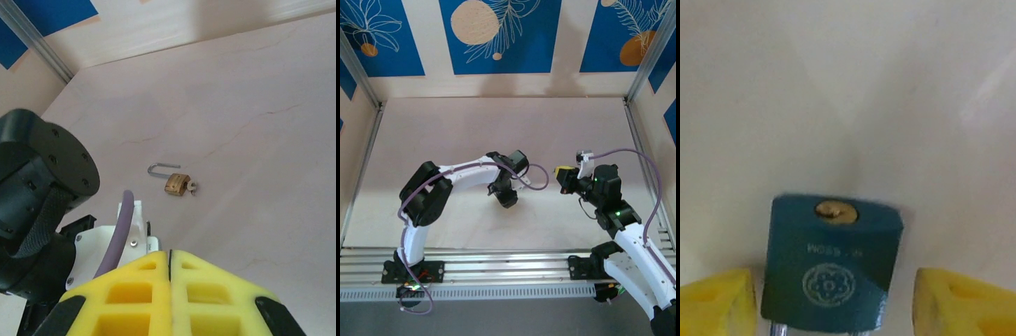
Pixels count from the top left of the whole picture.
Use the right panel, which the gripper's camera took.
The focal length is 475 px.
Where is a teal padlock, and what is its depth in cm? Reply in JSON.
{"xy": [833, 260], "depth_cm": 8.6}
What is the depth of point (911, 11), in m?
0.082
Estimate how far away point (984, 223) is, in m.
0.099
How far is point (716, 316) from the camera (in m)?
0.072
